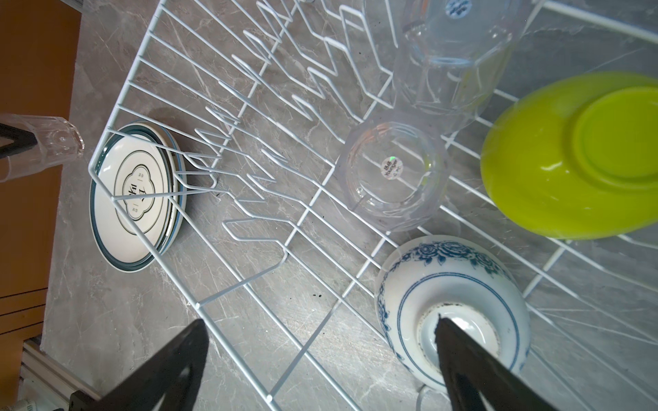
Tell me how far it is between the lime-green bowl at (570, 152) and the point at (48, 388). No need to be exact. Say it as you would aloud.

Eighty-five centimetres.

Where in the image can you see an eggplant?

Not in frame.

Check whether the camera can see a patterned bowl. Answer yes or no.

Yes.

